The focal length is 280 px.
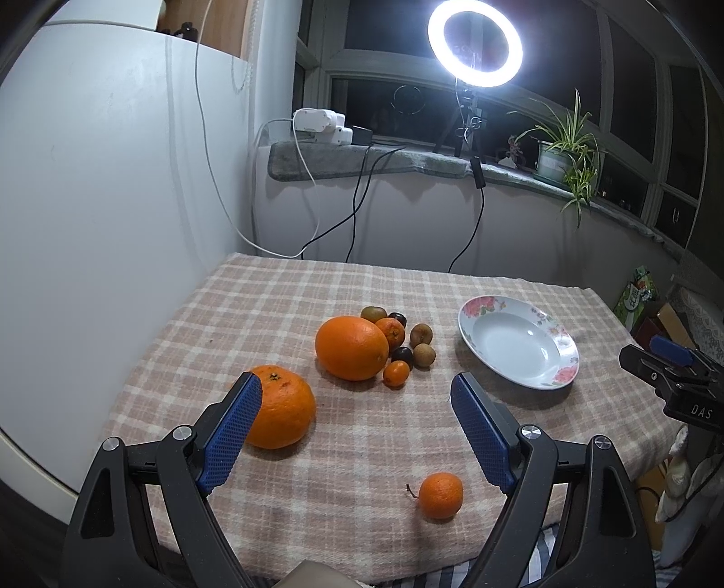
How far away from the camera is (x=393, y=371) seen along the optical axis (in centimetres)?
26.4

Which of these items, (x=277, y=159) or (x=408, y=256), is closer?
(x=277, y=159)

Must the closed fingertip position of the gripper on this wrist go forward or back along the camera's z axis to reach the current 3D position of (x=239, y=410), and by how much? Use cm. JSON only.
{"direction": "back", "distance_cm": 4.2}

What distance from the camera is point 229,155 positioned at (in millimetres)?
430

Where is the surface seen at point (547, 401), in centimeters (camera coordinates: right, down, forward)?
(22.0, 11.6, 25.0)

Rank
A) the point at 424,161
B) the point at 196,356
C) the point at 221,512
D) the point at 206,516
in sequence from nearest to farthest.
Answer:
the point at 206,516 < the point at 221,512 < the point at 196,356 < the point at 424,161

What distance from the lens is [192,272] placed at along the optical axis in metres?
0.38

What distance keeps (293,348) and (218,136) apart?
1.247ft

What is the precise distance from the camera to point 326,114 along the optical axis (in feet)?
1.51

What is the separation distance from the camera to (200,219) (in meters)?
0.38

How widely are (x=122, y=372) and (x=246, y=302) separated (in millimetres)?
199

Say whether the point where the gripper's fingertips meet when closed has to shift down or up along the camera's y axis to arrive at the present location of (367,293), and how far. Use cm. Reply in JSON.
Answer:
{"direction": "up", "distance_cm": 4.6}

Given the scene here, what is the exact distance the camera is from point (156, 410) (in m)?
0.21

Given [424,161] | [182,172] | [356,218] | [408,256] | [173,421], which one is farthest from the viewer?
[408,256]

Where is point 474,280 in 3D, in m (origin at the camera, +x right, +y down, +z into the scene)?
(0.214, -0.036, 0.475)

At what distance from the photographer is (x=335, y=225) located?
0.61 metres

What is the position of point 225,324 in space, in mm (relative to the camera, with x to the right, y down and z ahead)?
(-167, 31, 326)

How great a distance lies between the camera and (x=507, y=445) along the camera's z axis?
6.6cm

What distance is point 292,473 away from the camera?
184 mm

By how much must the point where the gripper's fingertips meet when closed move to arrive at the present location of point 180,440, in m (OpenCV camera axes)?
(-0.053, 0.007, -0.067)

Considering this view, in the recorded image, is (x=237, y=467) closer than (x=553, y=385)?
Yes

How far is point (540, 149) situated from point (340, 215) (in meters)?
0.59

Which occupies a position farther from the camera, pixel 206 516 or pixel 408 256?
pixel 408 256

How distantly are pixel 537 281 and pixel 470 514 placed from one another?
0.68m

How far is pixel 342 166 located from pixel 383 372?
43.2 centimetres

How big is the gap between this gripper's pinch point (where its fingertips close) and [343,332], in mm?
130

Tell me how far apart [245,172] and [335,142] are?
20.1cm
